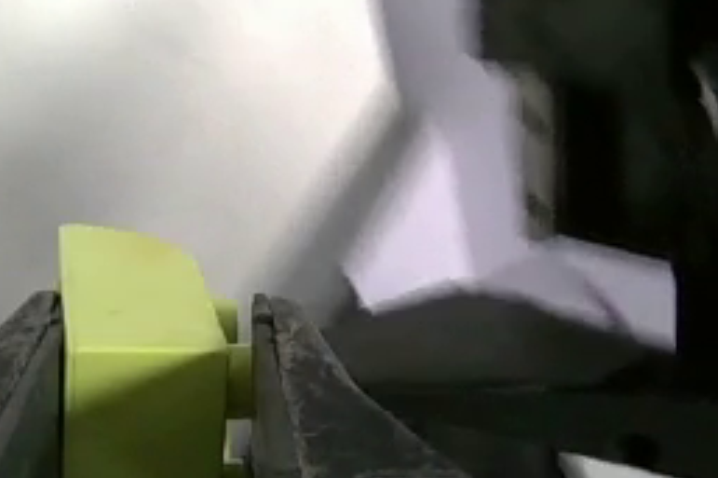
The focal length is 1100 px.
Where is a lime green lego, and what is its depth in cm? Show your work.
Position in the image: (155, 367)
Edges: (66, 407), (245, 405)
Size in pixels = √((245 - 66)² + (407 - 405)²) = 179 px
Real size ≈ 2.0 cm
Distance = focal length × real size / size in pixels = 1100 × 2.0 / 179 = 12.3 cm
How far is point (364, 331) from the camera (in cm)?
23.1
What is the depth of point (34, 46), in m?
0.390
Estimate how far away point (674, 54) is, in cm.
20.5
